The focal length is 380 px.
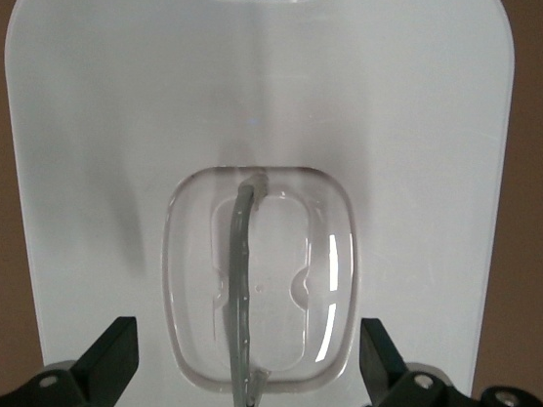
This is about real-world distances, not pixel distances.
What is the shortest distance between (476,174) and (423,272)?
0.055 metres

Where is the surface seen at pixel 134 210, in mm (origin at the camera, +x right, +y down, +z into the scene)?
(-67, 3, 185)

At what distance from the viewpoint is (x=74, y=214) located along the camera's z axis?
0.186 meters

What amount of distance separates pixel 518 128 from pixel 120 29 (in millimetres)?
188

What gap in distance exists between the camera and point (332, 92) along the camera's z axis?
0.169 metres

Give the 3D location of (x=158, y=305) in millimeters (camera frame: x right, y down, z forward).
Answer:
(-59, 53, 199)

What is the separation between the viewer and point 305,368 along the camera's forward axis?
20.6cm

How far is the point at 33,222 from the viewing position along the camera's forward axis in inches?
7.36

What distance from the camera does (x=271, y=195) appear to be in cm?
18.2

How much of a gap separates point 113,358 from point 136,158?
0.293 ft

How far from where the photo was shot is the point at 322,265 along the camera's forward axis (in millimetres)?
190

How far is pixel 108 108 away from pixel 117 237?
6.3 cm

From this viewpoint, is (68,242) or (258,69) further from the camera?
(68,242)

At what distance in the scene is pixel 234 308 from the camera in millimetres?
179

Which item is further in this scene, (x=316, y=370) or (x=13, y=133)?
(x=316, y=370)

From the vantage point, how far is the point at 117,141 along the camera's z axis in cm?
17.6

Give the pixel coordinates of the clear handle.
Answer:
(244, 300)
